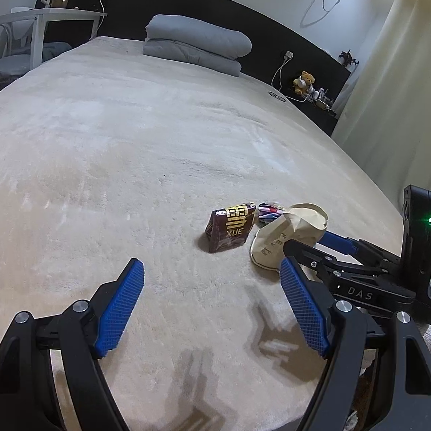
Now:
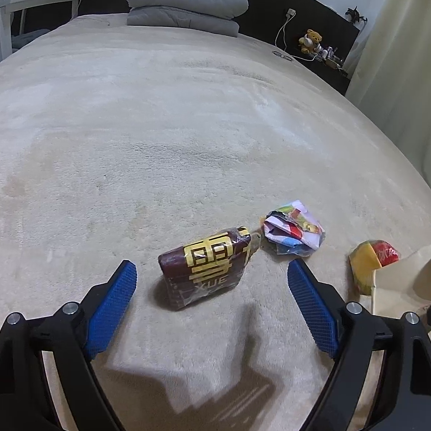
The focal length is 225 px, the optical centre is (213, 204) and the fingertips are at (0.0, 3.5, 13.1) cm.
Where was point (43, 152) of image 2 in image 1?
[118, 153]
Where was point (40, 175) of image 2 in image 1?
[118, 167]
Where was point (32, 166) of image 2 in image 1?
[111, 160]
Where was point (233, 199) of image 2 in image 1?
[239, 200]
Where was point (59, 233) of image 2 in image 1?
[134, 204]
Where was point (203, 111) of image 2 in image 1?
[218, 144]
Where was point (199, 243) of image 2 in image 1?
[232, 207]
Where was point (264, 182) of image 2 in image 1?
[258, 192]
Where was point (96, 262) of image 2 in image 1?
[163, 222]
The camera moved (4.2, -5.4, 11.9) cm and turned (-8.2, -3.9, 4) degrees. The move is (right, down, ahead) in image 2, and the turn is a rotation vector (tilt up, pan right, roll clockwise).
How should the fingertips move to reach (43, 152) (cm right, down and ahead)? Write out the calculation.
Match in image 1: (118, 153)
Lens distortion: too large to triangulate
Depth by eye ≈ 16.8 cm
Right of the camera ≈ -16.6 cm
Down from the camera ≈ -5.1 cm
Offset = (right, down, depth) − fingertips = (-16.6, -5.1, 16.8) − (0.0, 3.5, 13.1) = (-16.6, -8.6, 3.7) cm
Between the fingers? no
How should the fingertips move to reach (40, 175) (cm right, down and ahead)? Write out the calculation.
Match in image 1: (118, 167)
Lens distortion: too large to triangulate
Depth by eye ≈ 15.6 cm
Right of the camera ≈ -15.5 cm
Down from the camera ≈ -2.6 cm
Offset = (right, down, depth) − fingertips = (-15.5, -2.6, 15.6) − (0.0, 3.5, 13.1) = (-15.5, -6.1, 2.5) cm
Between the fingers? no
